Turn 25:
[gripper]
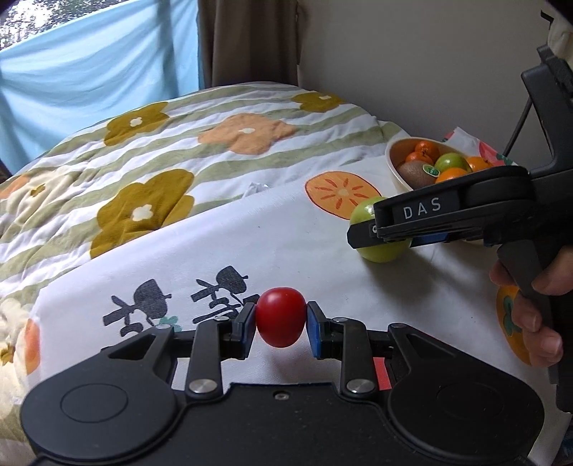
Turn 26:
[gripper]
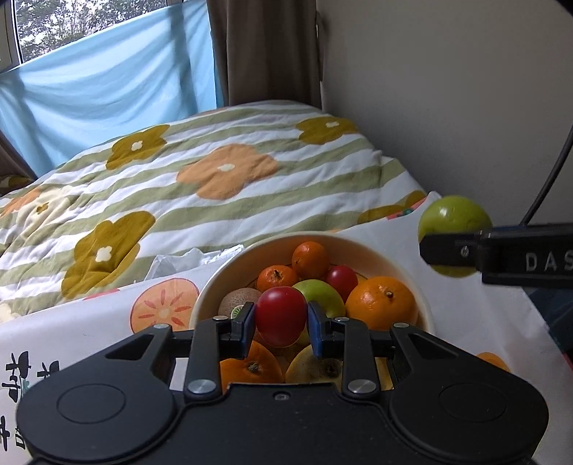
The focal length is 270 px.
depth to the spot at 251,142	86.7 cm
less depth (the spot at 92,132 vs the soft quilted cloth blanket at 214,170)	the soft quilted cloth blanket at 214,170
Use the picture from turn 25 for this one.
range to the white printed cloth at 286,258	22.2 cm
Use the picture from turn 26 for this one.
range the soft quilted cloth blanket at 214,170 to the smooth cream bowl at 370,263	61.9 cm
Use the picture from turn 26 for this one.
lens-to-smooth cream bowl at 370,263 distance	25.4 cm
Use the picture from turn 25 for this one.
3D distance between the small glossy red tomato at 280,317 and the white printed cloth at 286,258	9.2 cm
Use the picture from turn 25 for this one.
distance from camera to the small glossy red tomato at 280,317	13.4 cm
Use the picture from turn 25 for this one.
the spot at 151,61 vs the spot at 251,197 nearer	the spot at 251,197
